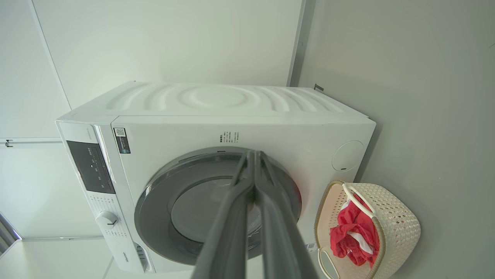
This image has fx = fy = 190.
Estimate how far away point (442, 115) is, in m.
0.386
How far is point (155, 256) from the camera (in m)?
0.608
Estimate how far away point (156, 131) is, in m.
0.405
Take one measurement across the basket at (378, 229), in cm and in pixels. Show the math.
True span ≈ 28.3 cm
Edges: (314, 229), (420, 229)
Span in pixels = 420 - 314 = 106 px
